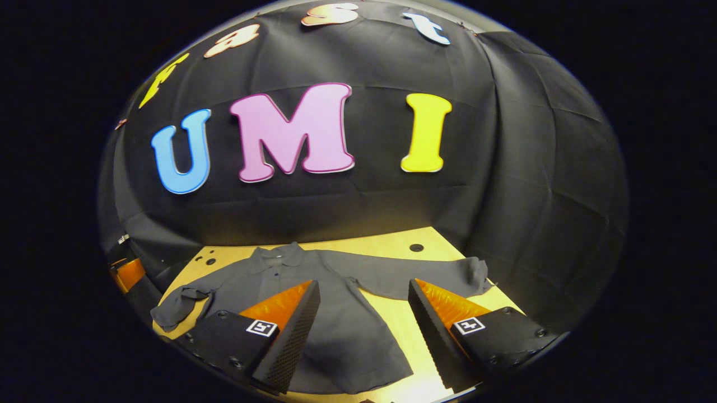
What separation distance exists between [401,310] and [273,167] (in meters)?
0.56

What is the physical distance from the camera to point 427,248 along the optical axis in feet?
1.92

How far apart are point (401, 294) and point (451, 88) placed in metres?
0.78

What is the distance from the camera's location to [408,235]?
26.58 inches

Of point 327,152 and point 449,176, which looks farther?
point 449,176

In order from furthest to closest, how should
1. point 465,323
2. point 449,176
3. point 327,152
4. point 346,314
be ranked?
point 449,176, point 327,152, point 346,314, point 465,323

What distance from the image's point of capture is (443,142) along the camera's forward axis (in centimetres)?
55.3

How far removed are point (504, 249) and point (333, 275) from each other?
71.4 centimetres

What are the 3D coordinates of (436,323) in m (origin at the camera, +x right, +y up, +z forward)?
(0.042, -0.072, 0.071)

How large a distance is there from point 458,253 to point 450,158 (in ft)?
1.28

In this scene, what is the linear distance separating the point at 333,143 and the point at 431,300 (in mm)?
496

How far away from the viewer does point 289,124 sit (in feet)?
1.43

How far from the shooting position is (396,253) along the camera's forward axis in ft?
1.88

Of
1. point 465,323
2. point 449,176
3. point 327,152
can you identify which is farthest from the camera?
point 449,176

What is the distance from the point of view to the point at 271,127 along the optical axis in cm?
42.7

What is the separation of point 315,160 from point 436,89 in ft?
1.67

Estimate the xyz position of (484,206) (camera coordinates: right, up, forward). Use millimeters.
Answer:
(564, -1, 667)

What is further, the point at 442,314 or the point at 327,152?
the point at 327,152

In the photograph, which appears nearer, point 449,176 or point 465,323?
point 465,323

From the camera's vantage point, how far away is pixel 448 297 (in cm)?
9.7

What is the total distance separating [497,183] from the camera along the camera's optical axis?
59.5cm

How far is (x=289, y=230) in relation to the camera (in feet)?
1.99

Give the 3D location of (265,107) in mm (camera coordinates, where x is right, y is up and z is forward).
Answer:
(-274, 327, 394)
